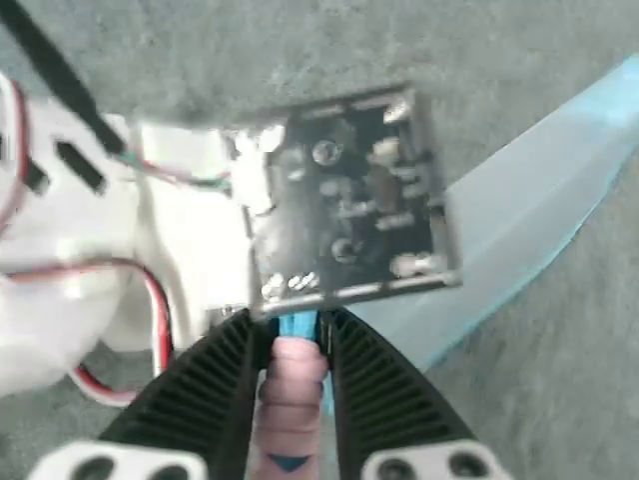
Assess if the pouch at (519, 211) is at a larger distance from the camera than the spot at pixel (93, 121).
yes
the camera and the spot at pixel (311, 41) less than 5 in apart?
no
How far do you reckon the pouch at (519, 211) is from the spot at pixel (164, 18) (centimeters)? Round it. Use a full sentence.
distance from the pouch at (519, 211) to the spot at pixel (164, 18) is roughly 25 cm
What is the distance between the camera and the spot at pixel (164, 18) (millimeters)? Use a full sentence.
The spot at pixel (164, 18) sits 261 mm from the camera.
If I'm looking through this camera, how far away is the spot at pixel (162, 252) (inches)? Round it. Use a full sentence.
From the viewpoint of this photo, the spot at pixel (162, 252) is 10 in away.
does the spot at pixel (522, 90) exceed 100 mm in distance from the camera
yes
